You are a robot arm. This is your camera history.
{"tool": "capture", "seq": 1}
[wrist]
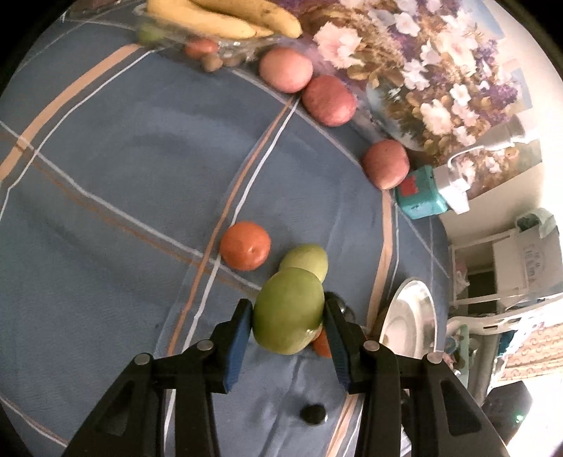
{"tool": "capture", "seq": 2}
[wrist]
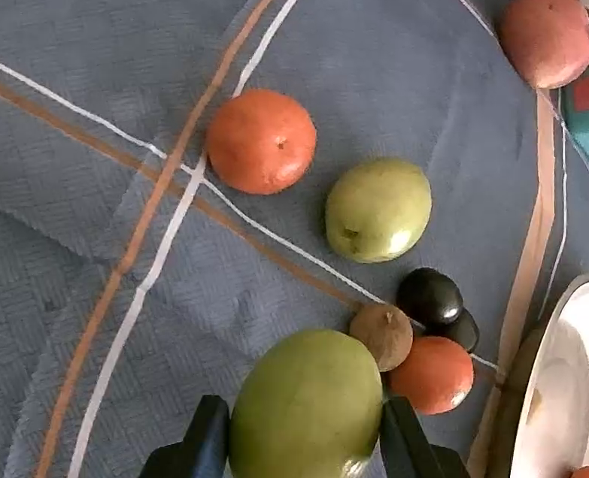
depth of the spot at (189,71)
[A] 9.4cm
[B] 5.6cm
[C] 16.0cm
[C] 16.0cm
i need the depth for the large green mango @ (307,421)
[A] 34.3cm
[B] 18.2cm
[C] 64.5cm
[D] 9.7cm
[D] 9.7cm
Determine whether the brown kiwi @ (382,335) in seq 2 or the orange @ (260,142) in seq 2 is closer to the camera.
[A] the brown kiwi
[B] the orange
[B] the orange
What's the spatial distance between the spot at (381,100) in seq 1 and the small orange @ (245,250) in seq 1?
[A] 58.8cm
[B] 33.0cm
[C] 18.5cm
[B] 33.0cm
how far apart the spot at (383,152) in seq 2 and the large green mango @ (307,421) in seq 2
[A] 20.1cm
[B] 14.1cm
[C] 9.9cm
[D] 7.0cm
[B] 14.1cm
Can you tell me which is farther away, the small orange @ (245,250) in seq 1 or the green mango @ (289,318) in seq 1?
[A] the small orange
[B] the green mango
[A] the small orange
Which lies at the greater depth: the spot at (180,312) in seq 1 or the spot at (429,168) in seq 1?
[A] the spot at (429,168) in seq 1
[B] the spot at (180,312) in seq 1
[A] the spot at (429,168) in seq 1
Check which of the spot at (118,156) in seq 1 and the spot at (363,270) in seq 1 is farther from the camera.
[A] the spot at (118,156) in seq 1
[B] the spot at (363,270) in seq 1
[B] the spot at (363,270) in seq 1
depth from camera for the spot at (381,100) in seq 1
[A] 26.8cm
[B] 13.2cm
[A] 26.8cm
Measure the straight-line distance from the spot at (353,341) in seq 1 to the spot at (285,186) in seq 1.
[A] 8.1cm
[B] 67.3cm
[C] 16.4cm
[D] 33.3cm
[C] 16.4cm
